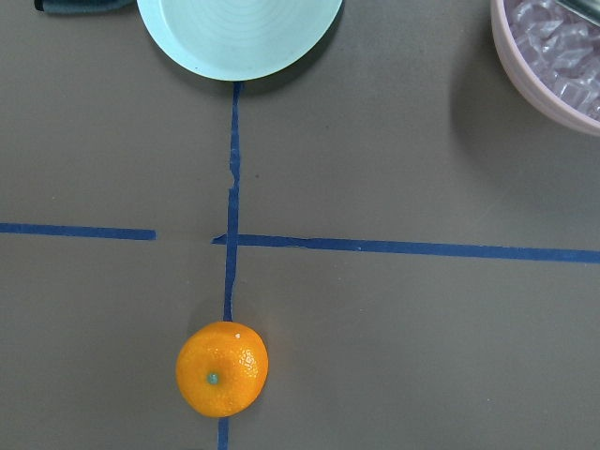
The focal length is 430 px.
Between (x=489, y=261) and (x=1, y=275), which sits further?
(x=1, y=275)

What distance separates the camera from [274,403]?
388 millimetres

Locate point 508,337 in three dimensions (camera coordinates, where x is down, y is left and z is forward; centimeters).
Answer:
(9.5, -17.3, 35.9)

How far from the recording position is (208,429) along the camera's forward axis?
397 millimetres

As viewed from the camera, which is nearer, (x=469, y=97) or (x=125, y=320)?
(x=469, y=97)

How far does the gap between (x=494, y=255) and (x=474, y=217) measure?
0.036 metres

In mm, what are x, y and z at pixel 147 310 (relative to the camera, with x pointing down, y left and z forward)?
(82, 142, 404)

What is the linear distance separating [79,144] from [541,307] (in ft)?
1.431

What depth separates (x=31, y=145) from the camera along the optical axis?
1.368 ft

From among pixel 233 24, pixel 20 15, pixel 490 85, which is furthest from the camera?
pixel 20 15

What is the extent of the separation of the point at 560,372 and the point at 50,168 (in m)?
0.491

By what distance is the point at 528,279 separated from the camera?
35.6 centimetres

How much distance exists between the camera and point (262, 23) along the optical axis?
381 mm

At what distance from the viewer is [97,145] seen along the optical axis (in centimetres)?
40.7

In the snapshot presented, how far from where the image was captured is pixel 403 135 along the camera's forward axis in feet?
1.207

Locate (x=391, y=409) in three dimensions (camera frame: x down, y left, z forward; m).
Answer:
(0.161, -0.079, 0.374)

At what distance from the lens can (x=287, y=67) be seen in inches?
14.99

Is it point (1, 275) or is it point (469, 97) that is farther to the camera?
point (1, 275)

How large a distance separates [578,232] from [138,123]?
0.393 metres

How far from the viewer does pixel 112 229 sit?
40.7 centimetres

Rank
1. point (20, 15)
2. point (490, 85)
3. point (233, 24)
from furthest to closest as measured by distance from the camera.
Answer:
point (20, 15)
point (233, 24)
point (490, 85)

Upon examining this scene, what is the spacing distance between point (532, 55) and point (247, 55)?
22.6cm

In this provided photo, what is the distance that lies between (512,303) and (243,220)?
239 mm
